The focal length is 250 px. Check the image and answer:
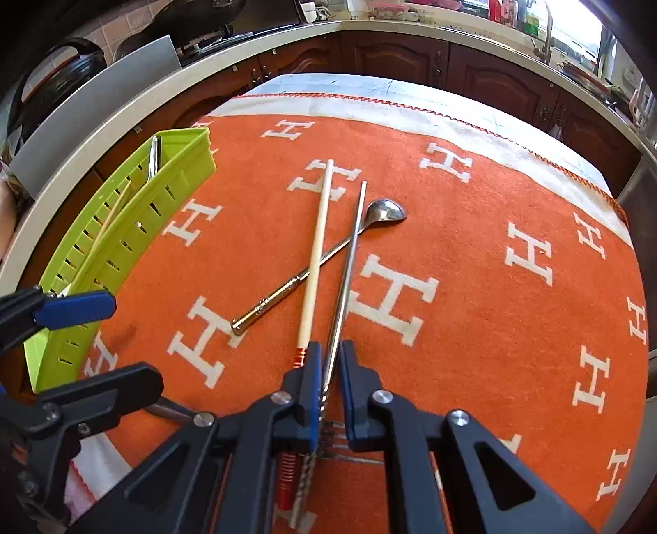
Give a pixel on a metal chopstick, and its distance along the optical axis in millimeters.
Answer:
(349,263), 149 millimeters

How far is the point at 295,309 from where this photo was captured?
5.60 inches

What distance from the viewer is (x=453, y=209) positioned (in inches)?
6.50

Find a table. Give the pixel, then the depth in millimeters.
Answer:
(329, 88), 307 millimeters

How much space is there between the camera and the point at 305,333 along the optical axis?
0.422 feet

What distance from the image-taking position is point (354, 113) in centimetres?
24.7

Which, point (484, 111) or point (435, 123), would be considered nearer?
point (435, 123)

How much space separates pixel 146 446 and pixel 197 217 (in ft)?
0.60

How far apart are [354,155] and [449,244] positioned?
117 mm

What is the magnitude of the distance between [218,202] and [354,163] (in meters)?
0.12

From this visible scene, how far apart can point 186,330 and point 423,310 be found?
14.6cm

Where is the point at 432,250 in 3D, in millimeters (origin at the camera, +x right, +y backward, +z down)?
(66, -151, -21)

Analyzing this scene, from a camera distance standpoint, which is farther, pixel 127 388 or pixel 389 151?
pixel 389 151

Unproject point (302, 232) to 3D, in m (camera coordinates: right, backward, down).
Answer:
(-0.018, -0.167, -0.035)

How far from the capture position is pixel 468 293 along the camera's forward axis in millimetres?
135

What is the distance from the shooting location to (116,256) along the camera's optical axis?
15.2 cm

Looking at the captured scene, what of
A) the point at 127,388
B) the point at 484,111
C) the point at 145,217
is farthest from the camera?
the point at 484,111

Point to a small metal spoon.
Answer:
(281,293)

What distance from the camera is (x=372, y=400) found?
7.7 cm

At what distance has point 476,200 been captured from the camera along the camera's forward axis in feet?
0.55
